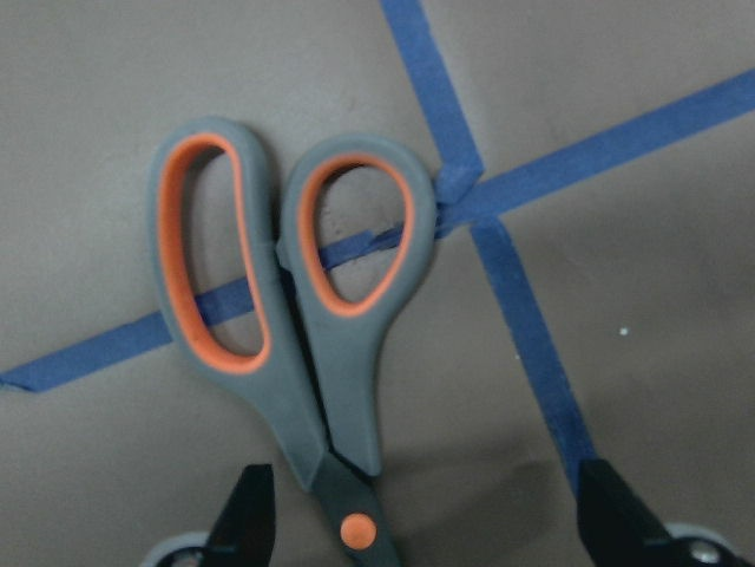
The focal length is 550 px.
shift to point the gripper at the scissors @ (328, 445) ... 2.7 centimeters left, then 1.2 centimeters up
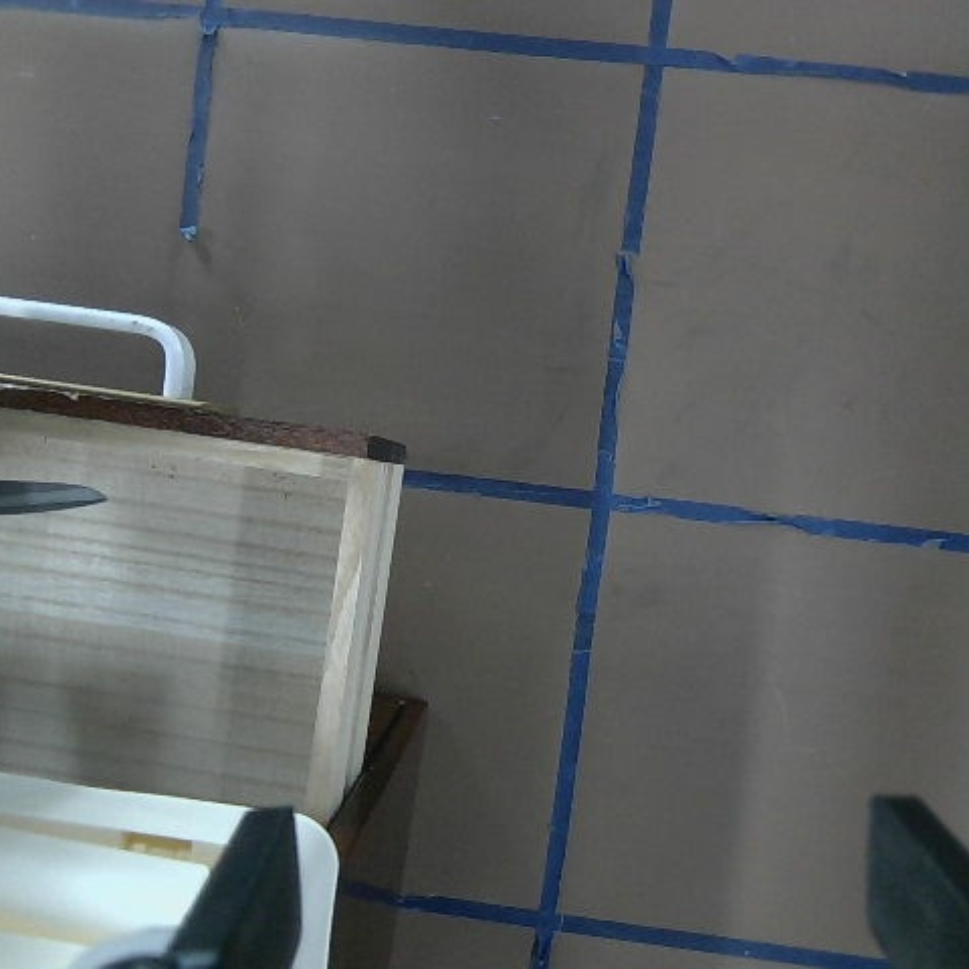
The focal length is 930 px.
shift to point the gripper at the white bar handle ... 14.1 centimeters left, then 8.7 centimeters up
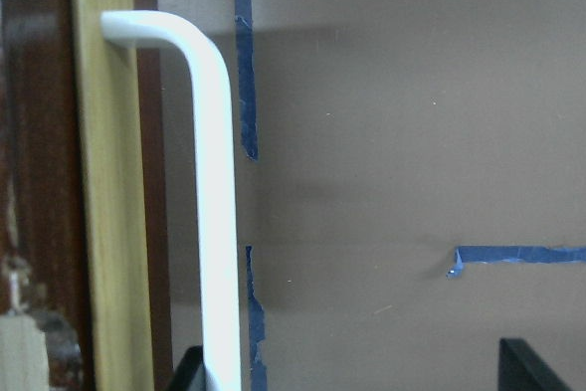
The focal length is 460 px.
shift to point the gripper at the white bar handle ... 6.9 centimeters left, then 10.7 centimeters up
